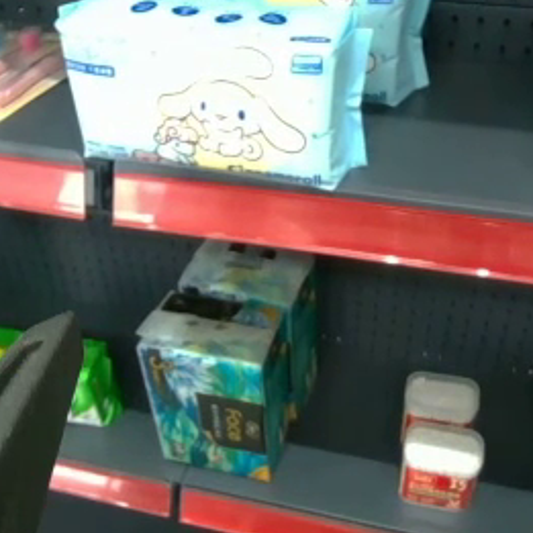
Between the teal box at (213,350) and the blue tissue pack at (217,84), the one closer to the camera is the blue tissue pack.
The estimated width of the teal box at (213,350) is fifteen centimetres.
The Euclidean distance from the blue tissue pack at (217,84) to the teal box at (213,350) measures twenty-eight centimetres.
